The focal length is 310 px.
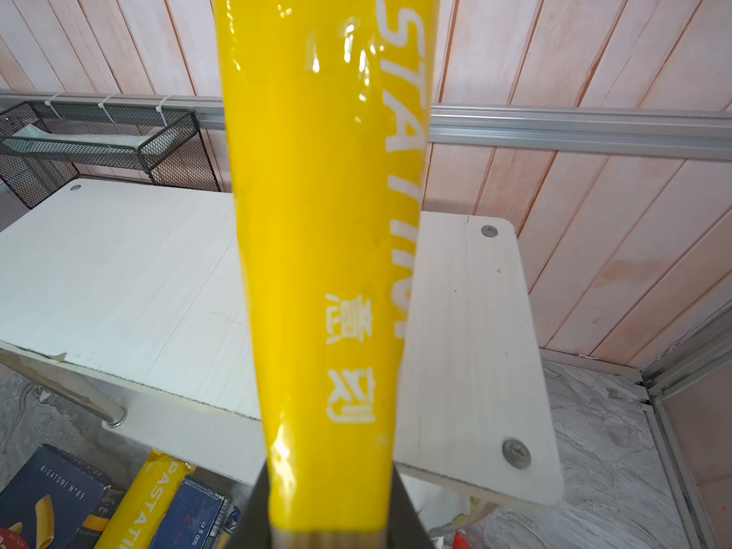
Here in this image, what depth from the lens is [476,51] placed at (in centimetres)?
34.5

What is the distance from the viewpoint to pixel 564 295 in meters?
0.542

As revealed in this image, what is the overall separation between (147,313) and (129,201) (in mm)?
169

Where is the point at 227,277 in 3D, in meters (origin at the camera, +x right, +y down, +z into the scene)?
(-0.114, 0.003, 0.236)

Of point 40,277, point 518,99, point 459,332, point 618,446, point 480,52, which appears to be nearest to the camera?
point 459,332

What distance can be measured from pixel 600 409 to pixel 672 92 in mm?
422

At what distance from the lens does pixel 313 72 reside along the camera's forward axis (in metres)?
0.049

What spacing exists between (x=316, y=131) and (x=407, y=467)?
158mm

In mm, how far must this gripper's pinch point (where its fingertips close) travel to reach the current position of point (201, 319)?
159

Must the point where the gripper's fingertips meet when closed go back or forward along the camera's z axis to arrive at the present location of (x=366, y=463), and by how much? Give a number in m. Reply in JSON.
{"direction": "back", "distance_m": 0.032}

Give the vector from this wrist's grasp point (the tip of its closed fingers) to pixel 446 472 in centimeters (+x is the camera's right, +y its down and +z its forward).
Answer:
(5.3, 4.0, 6.2)

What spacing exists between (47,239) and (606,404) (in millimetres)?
785

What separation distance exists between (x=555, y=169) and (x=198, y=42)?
482 millimetres

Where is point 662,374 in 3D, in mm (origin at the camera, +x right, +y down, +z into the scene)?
(469, 149, 578)

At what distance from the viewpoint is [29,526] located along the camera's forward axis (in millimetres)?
333

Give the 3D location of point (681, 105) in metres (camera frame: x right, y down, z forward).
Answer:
(0.305, -0.156, 0.352)

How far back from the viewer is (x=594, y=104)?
1.186 feet

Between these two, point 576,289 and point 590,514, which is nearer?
point 590,514

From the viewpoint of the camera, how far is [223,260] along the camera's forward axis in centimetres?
24.9

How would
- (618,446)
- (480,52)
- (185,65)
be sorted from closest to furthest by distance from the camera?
(480,52), (185,65), (618,446)

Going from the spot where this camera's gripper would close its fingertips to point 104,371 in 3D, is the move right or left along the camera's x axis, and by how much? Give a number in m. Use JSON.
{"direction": "left", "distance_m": 0.159}

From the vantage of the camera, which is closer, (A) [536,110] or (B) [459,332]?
(B) [459,332]

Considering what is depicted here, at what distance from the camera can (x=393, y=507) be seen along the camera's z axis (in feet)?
0.219

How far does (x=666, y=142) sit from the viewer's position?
0.335m

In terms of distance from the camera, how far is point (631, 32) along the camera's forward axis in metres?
0.320

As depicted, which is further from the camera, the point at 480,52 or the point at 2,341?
the point at 480,52

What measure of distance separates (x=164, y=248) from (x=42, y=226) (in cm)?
16.1
